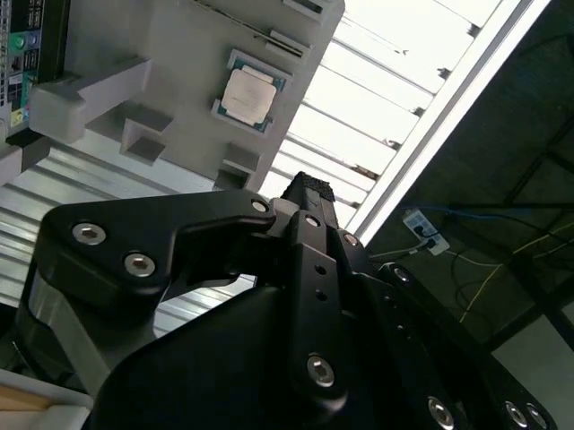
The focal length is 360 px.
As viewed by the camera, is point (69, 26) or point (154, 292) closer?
point (154, 292)

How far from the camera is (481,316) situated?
1.63 metres

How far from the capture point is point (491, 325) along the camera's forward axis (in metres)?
1.66

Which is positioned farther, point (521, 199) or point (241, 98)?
point (521, 199)

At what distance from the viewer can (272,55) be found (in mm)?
317

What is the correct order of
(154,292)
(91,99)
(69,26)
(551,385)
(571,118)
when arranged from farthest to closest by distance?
1. (551,385)
2. (571,118)
3. (69,26)
4. (91,99)
5. (154,292)

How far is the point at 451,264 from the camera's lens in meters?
1.47

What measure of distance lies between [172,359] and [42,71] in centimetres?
36.6

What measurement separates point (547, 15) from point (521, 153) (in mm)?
417

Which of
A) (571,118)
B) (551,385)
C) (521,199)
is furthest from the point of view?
(551,385)

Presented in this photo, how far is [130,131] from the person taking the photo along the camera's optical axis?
12.82 inches

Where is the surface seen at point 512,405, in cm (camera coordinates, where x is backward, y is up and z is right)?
(-8.6, -4.7, 5.5)

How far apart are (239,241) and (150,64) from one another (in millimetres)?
284

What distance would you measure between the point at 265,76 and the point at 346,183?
0.473 feet

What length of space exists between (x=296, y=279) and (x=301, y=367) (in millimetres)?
26

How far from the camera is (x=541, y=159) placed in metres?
1.21

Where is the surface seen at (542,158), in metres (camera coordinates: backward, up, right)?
(-1.202, 0.186, 0.878)

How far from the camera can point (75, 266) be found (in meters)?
0.07

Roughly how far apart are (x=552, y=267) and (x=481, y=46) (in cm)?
148.8

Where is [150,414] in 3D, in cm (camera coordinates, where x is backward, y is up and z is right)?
(-5.2, -3.0, -2.0)

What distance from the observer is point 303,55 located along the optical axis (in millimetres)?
296

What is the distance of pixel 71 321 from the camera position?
0.230ft

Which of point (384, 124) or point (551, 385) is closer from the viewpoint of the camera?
point (384, 124)
